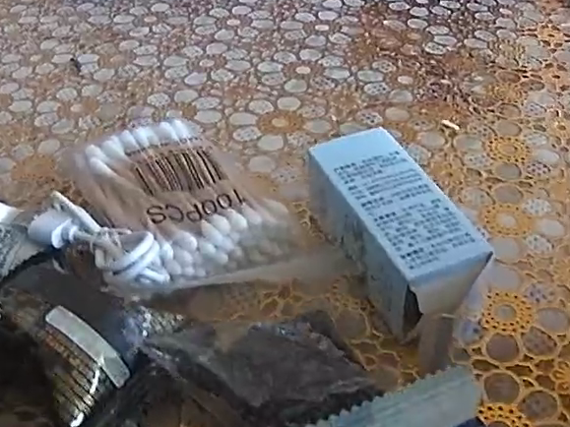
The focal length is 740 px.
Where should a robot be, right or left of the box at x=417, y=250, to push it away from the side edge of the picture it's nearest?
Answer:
right
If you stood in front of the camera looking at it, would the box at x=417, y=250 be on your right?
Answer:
no
